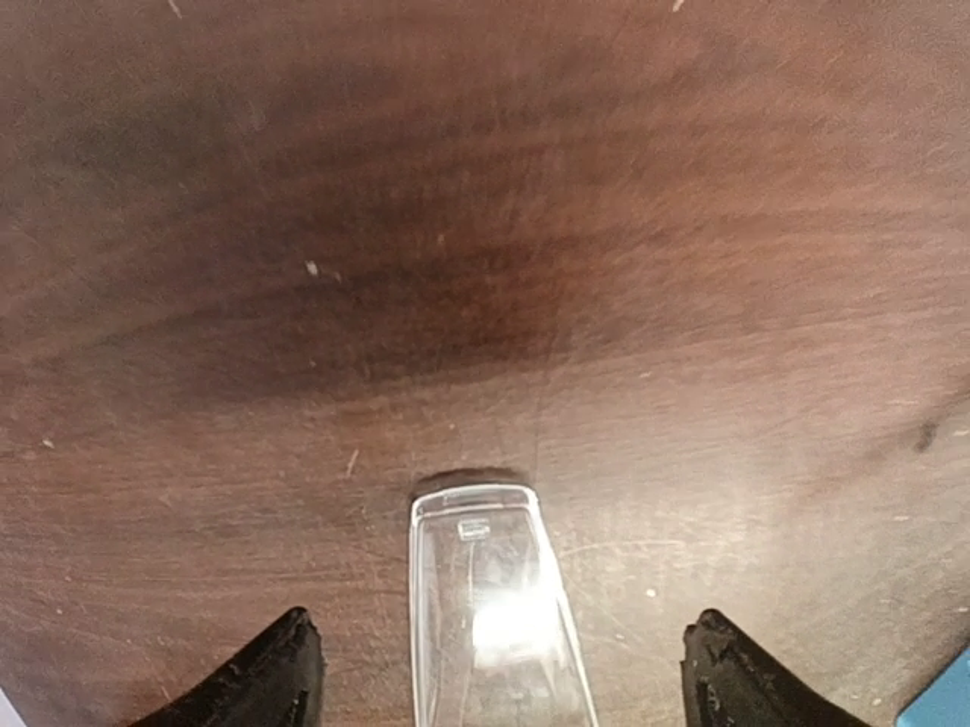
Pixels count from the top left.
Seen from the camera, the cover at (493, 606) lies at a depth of 16.1 centimeters.
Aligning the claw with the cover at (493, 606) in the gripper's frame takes 0.3 centimeters to the left and 5.0 centimeters down.
